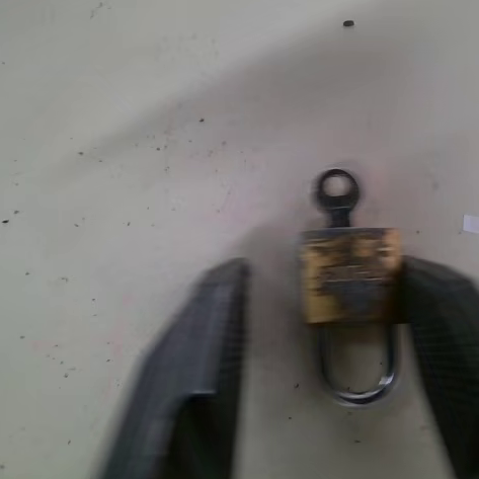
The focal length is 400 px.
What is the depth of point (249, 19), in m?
0.123
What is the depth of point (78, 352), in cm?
10.5
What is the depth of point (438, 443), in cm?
8.1
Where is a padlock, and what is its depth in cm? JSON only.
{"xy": [350, 263], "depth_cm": 9.6}
